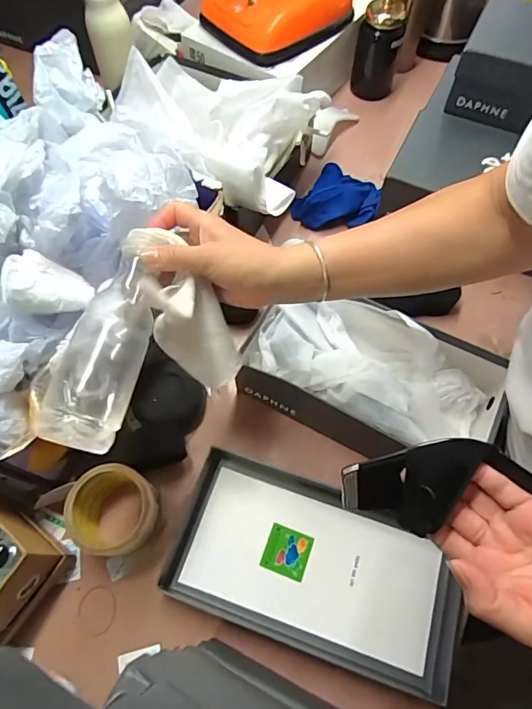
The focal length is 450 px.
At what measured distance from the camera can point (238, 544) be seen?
20.44 inches

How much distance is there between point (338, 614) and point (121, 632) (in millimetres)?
233

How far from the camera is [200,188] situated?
0.555m

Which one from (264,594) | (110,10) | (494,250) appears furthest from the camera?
(110,10)

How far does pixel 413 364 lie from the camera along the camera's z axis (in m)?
0.571

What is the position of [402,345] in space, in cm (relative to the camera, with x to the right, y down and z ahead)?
(18.0, -1.2, 59.3)

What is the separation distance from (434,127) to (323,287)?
46.8 cm

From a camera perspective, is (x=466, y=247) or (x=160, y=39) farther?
(x=160, y=39)

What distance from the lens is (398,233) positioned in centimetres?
38.3

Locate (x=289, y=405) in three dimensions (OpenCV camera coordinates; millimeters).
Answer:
(29, 63, 554)

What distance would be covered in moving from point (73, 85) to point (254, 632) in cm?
67.1

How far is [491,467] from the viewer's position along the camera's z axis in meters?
0.311

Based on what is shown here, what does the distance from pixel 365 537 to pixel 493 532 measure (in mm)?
231

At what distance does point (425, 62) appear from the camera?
905mm

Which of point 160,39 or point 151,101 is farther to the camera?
point 160,39

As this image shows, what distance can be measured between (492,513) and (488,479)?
0.025m

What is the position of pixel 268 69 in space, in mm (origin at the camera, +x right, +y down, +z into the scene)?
(4, -456, 720)

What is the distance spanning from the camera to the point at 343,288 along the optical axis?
1.325 feet

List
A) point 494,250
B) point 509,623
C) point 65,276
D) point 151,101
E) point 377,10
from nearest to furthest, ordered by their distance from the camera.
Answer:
point 509,623 → point 494,250 → point 65,276 → point 151,101 → point 377,10

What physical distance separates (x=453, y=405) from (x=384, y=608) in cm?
24.6

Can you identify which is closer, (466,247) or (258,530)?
(466,247)

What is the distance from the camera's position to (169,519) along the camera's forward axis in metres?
0.540

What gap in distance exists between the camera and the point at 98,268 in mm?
489
